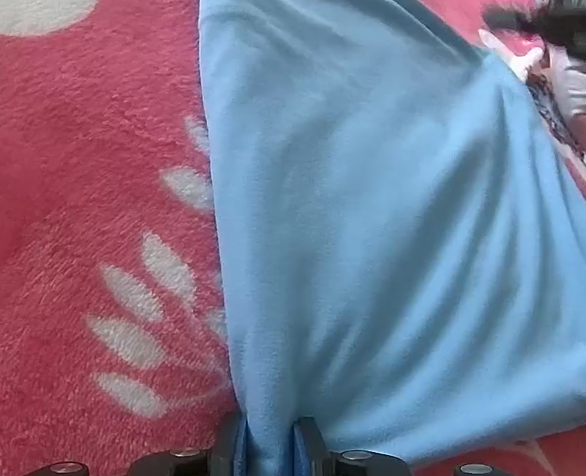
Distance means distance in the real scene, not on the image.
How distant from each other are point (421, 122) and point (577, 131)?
0.304 meters

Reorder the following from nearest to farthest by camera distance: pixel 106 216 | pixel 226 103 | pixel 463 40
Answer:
pixel 106 216 < pixel 226 103 < pixel 463 40

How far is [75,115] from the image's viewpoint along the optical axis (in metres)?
0.173

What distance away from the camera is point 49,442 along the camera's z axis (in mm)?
116

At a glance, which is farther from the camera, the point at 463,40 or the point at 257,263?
the point at 463,40

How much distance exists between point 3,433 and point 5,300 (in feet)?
0.118

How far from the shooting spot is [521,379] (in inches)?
7.93

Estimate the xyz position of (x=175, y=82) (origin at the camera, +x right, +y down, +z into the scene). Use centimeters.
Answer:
(-4.6, -6.2, 20.7)

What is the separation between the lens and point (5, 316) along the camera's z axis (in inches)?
5.00

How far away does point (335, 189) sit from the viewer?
20.5cm

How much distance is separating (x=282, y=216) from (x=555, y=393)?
130 mm

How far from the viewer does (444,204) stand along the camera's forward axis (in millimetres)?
233

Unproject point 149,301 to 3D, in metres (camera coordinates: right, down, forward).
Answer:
(-0.041, 0.018, 0.153)

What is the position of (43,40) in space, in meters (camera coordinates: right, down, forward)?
(-0.093, -0.078, 0.183)

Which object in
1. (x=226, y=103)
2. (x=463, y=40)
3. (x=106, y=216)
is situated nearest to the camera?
(x=106, y=216)

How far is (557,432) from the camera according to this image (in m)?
0.206

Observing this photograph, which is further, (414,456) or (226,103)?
(226,103)

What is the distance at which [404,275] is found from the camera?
201mm

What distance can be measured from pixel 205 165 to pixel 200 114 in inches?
1.02

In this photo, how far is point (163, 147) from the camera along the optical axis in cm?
18.6

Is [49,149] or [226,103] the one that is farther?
[226,103]

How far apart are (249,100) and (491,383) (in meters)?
0.142
